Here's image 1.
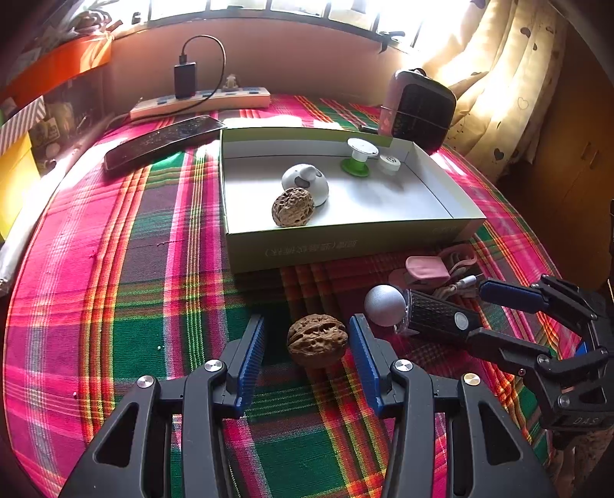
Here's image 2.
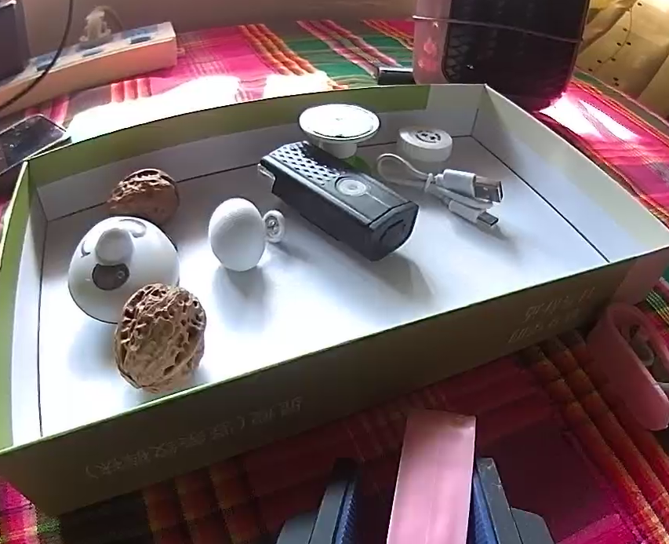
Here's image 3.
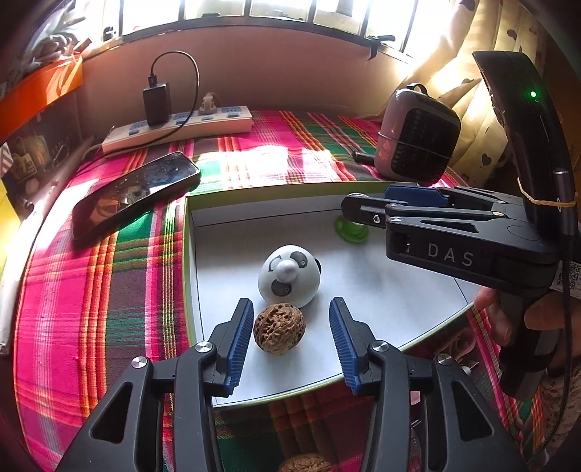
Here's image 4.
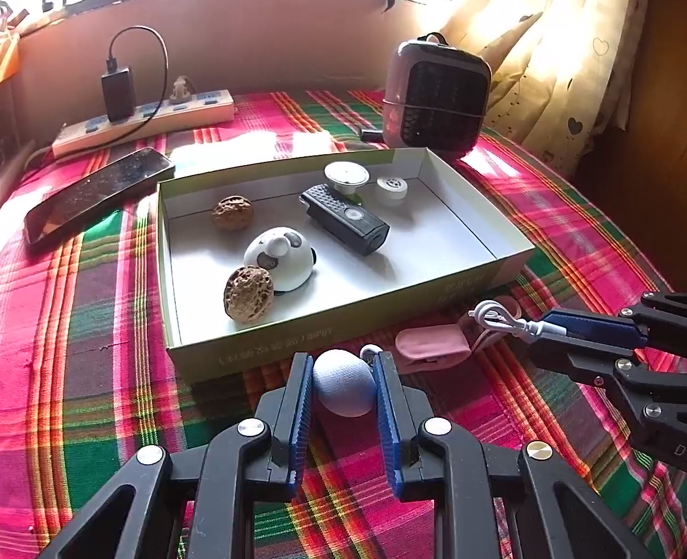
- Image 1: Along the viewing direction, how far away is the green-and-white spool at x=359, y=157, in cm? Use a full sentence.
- The green-and-white spool at x=359, y=157 lies at roughly 22.1 cm from the camera.
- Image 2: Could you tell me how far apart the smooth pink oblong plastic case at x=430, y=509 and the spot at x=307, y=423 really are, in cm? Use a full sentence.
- The Euclidean distance from the smooth pink oblong plastic case at x=430, y=509 to the spot at x=307, y=423 measures 4.5 cm.
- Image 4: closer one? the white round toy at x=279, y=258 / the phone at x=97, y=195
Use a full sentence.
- Of the white round toy at x=279, y=258 and the phone at x=97, y=195, the shallower in depth is the white round toy.
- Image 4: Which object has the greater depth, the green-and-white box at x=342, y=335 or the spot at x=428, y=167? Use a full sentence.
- Of the green-and-white box at x=342, y=335 and the spot at x=428, y=167, the camera is farther from the spot at x=428, y=167.
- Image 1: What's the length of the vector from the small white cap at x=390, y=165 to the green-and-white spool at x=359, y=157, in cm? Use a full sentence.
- The real-world distance between the small white cap at x=390, y=165 and the green-and-white spool at x=359, y=157 is approximately 4.2 cm.
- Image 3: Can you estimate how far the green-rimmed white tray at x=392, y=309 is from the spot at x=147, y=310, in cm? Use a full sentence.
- The straight-line distance between the spot at x=147, y=310 and the green-rimmed white tray at x=392, y=309 is 18.4 cm.
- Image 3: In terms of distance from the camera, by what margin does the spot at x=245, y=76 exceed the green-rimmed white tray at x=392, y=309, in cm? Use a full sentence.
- The depth offset of the spot at x=245, y=76 relative to the green-rimmed white tray at x=392, y=309 is 20.8 cm.
